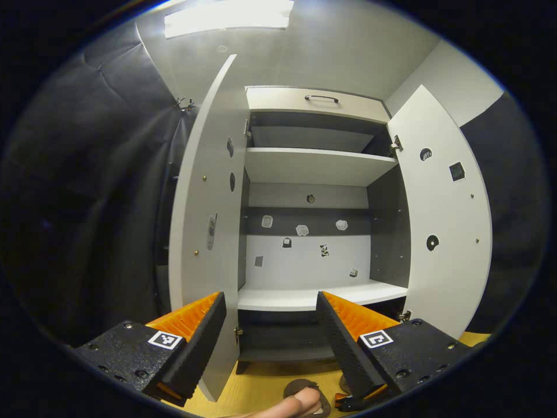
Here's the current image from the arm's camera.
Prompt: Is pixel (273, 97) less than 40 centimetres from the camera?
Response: No

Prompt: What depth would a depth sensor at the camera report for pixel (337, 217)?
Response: Approx. 67.7 centimetres

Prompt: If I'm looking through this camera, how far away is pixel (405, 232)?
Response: Approx. 44.3 centimetres

